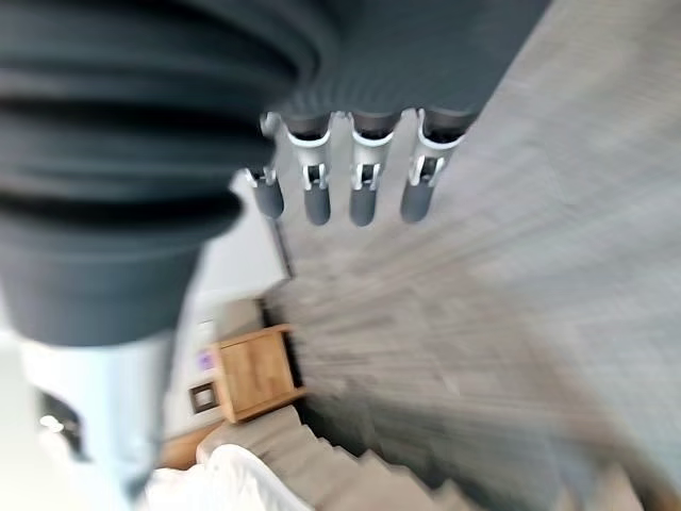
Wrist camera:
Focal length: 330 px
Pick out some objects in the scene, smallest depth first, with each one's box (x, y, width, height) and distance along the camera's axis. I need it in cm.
- wooden nightstand: [212, 325, 93, 98], 166.7 cm
- dark picture frame: [188, 381, 30, 33], 181.7 cm

